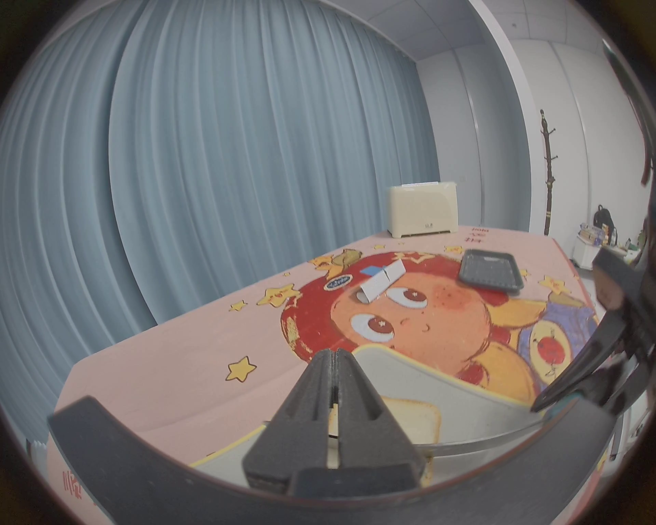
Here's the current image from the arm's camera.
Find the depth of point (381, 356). 16 centimetres.
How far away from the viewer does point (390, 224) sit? 57 centimetres.
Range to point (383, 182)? 137 centimetres.
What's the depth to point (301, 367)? 17 centimetres.
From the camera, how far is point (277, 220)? 92 centimetres.
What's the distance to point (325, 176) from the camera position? 107 centimetres.
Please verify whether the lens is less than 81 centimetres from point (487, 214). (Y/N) N.
